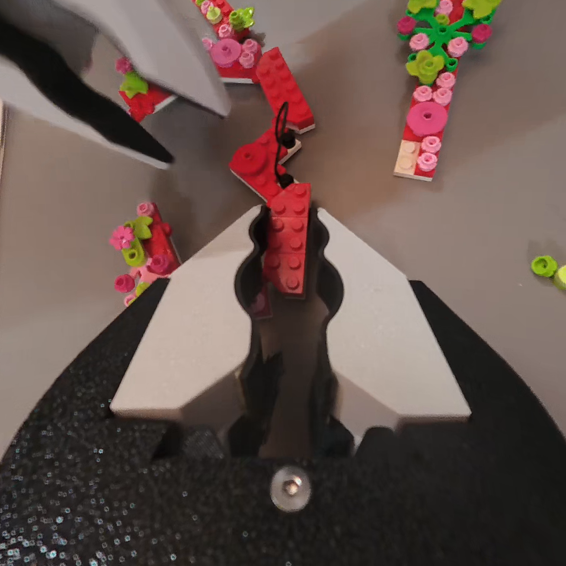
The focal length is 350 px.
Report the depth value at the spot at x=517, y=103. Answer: 143 mm
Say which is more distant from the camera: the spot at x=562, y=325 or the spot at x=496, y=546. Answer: the spot at x=562, y=325
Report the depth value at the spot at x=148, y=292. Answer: 91 mm
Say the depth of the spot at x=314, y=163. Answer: 159 mm
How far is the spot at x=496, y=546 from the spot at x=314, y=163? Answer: 144 mm
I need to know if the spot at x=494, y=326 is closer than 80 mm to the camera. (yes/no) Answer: no
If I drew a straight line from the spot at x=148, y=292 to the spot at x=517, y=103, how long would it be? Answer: 167 mm
